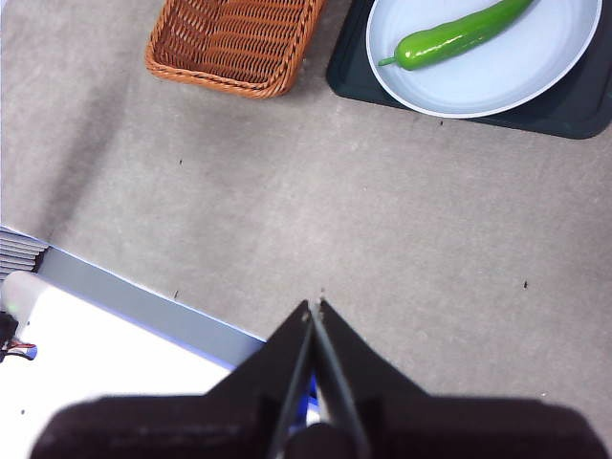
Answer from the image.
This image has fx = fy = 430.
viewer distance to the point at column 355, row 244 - 16.3 in
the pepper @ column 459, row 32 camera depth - 15.3 in
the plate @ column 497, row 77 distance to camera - 15.6 in
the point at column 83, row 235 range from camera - 21.4 in
